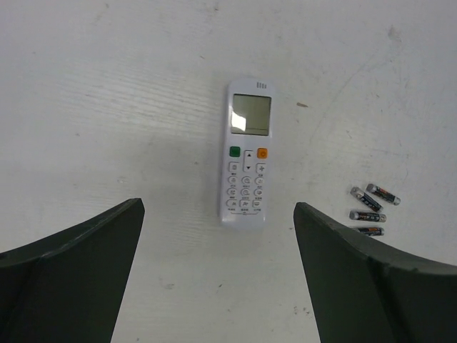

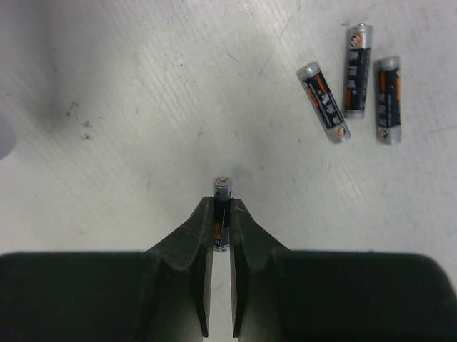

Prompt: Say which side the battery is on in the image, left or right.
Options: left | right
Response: right

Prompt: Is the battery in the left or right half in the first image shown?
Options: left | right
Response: right

